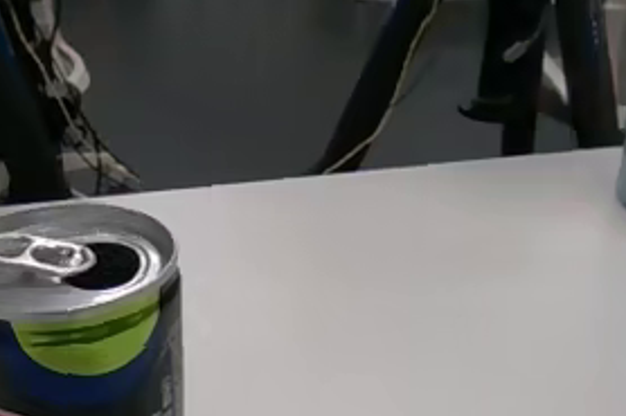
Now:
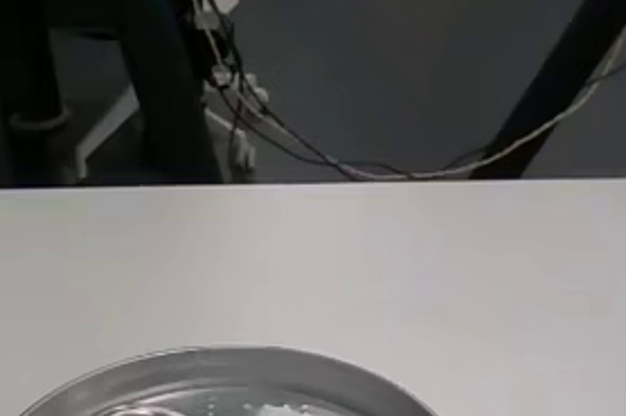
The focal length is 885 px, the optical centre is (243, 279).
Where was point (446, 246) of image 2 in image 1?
[248, 225]
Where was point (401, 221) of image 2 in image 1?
[214, 212]
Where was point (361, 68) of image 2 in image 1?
[213, 139]
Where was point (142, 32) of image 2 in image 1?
[0, 99]
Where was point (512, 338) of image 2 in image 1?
[293, 276]
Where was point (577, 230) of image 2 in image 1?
[345, 206]
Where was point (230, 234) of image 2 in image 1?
hidden
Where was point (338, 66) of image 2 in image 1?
[192, 139]
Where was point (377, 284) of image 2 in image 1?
[195, 253]
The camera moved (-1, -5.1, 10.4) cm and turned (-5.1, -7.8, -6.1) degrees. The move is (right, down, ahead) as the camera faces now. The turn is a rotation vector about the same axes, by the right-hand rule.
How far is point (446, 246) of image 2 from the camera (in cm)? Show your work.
Match in image 1: (248, 225)
Lens distortion: small
With the camera's turn undone = (248, 225) rotated by (5.1, 7.8, 6.1) degrees = (380, 152)
Shift in y = 152 − 246 = -94 px
Pixels from centre = 152 − 279 = -127 px
Depth = (focal length × move down − pixels from centre × move ahead) ÷ shift = (885 × (-5.1) − (-127) × 10.4) ÷ (-94) = (-4513.5 − (-1320.8)) ÷ (-94) = -3192.7 ÷ (-94) = 34.0 cm
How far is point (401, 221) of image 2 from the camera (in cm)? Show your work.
Match in image 1: (214, 212)
Lens distortion: small
With the camera's turn undone = (214, 212) rotated by (5.1, 7.8, 6.1) degrees = (347, 135)
Shift in y = 135 − 221 = -86 px
Pixels from centre = 135 − 279 = -144 px
Depth = (focal length × move down − pixels from centre × move ahead) ÷ shift = (885 × (-5.1) − (-144) × 10.4) ÷ (-86) = (-4513.5 − (-1497.6)) ÷ (-86) = -3015.9 ÷ (-86) = 35.1 cm
